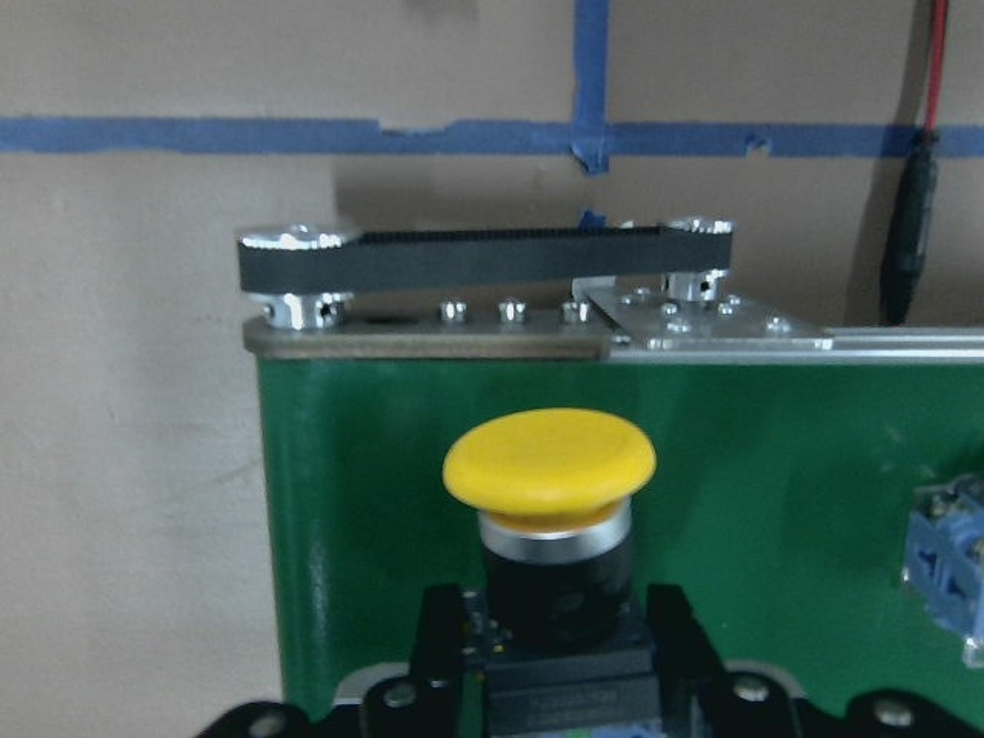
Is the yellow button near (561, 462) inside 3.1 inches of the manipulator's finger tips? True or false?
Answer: true
